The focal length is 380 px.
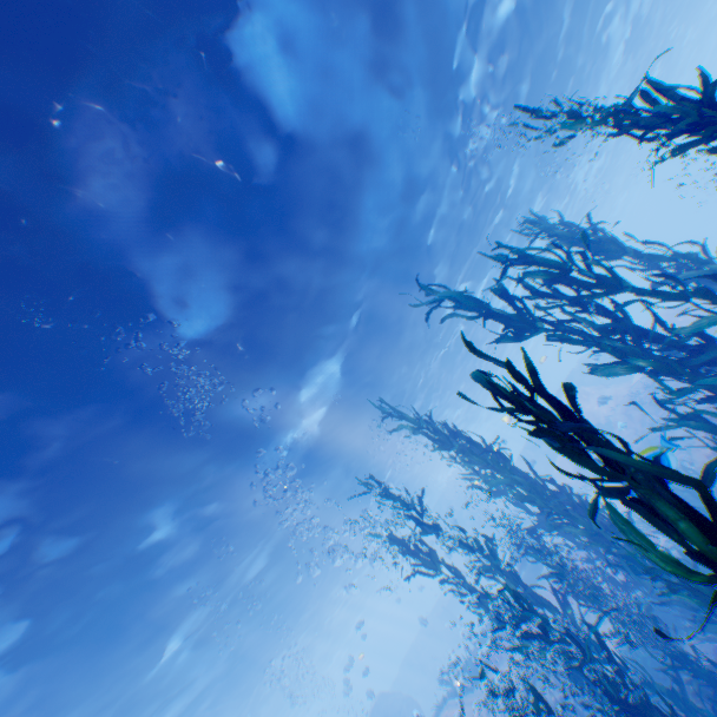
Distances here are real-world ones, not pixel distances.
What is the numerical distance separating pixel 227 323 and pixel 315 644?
38.8m

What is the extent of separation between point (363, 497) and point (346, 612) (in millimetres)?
23610

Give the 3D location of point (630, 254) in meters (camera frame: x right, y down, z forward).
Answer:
(5.57, -2.14, 7.75)

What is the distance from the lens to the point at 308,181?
9230mm

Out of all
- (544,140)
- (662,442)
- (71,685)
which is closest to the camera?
(662,442)

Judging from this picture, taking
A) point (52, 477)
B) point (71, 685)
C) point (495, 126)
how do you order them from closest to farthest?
point (52, 477) < point (71, 685) < point (495, 126)

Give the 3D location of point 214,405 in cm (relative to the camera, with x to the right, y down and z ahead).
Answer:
(-397, 128, 1035)

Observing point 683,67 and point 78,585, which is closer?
point 78,585

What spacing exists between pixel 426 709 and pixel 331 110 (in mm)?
45903

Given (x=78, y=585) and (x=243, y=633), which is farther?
(x=243, y=633)

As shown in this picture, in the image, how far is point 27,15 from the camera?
470 centimetres

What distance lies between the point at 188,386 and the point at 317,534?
51.7 ft

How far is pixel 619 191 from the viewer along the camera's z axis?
47310 millimetres

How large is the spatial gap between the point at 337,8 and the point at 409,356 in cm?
1417

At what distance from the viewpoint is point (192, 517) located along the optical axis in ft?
39.3

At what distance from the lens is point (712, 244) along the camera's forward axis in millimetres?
56123

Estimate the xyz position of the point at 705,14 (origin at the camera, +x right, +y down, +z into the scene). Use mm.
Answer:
(33118, -32779, 36333)

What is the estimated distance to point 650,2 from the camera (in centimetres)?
2240

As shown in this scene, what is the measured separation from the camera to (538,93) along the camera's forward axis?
16.7 meters

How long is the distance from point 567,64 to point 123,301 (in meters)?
21.5

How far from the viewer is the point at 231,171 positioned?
7.63m

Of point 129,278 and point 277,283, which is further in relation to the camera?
point 277,283

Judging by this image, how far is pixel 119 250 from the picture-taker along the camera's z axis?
6.73m
